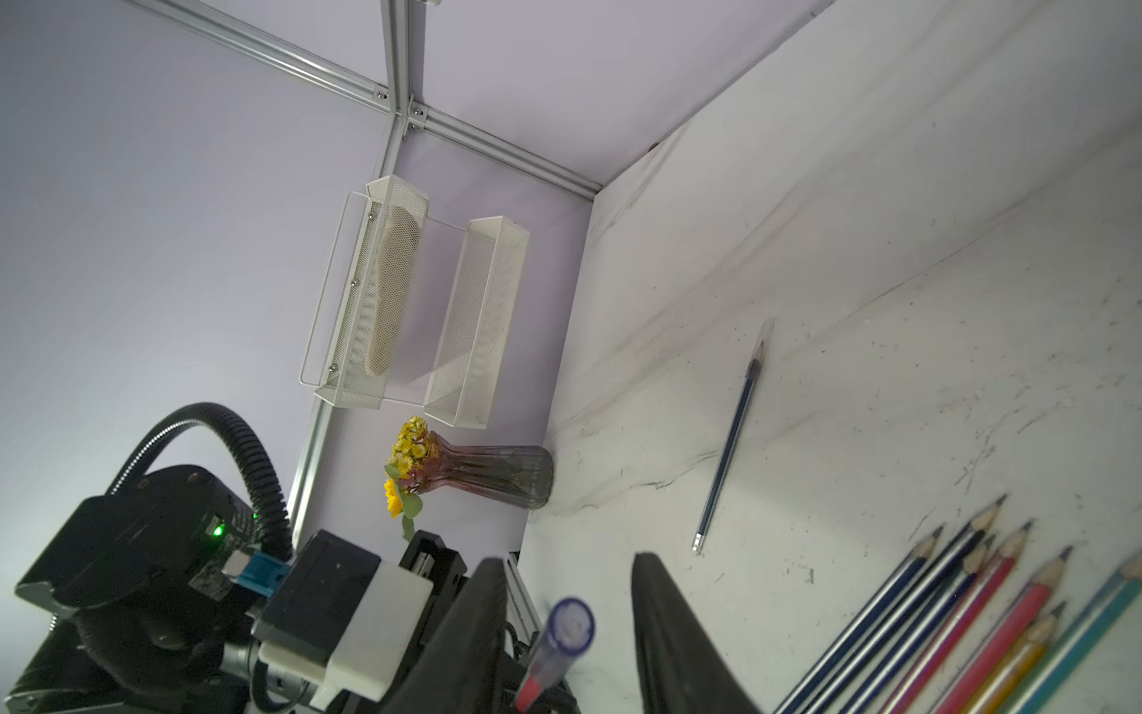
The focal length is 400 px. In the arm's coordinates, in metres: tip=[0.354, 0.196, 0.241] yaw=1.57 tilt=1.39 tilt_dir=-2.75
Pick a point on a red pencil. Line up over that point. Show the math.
Red pencil: pixel (1032, 598)
Going straight down, the gripper lands at: (1045, 633)
Error right in the picture ≈ 0.003 m
Error up in the picture ≈ 0.011 m
Picture right, in the arm's axes = (cos(yaw), sin(yaw)) = (cos(1.57), sin(1.57)) = (0.001, 1.000)
Picture up, in the arm's axes = (-sin(yaw), cos(yaw)) = (-1.000, 0.001)
Move = error right * picture right + error up * picture up = 0.003 * (0.001, 1.000) + 0.011 * (-1.000, 0.001) = (-0.011, 0.003) m
New position = tip + move = (0.354, 0.196) + (-0.011, 0.003) = (0.343, 0.199) m
Length of the move = sqrt((-0.011)^2 + 0.003^2) = 0.011 m
Already lined up (within 0.02 m)? 0.011 < 0.02, so yes
